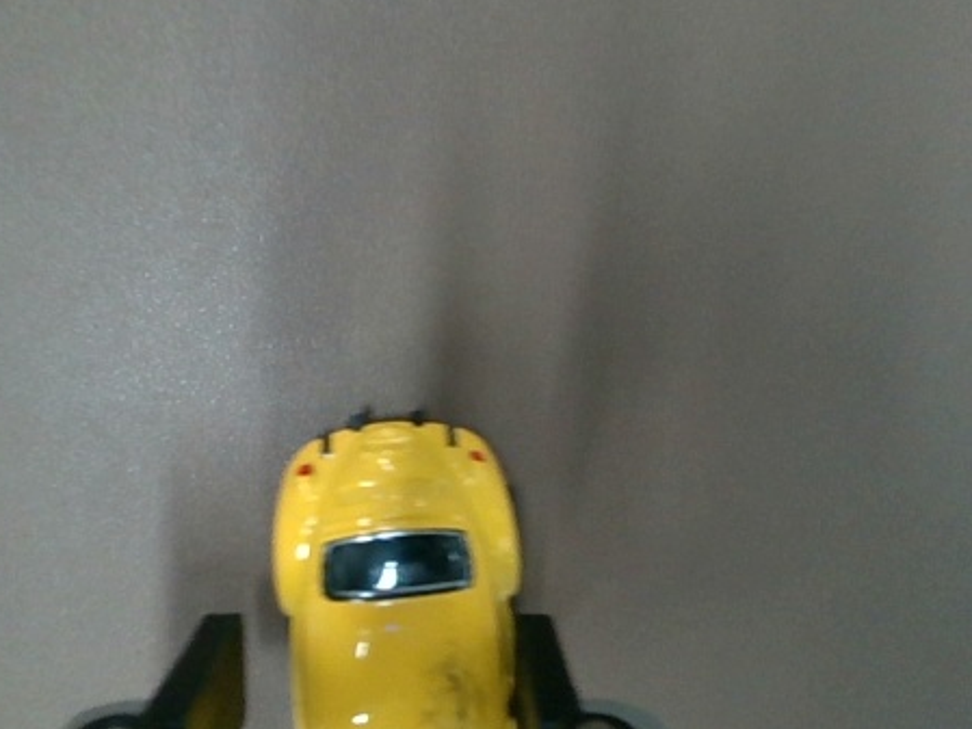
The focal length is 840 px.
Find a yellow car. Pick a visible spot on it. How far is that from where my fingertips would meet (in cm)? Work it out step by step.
Where the fingertips would meet: at (374, 657), depth ≈ 16.4 cm
Yellow car: at (399, 548), depth ≈ 13.6 cm
Forward = object depth - fingertip depth = 13.6 - 16.4 = -2.8 cm
Right of the fingertips ≈ 0.6 cm
Down from the fingertips ≈ -2.8 cm
Total distance = √(forward² + right² + down²) = √((-2.8)² + 0.6² + (-2.8)²) = 4.0 cm
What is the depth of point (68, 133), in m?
0.16
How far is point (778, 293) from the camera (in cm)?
17.1
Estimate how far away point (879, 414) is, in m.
0.17
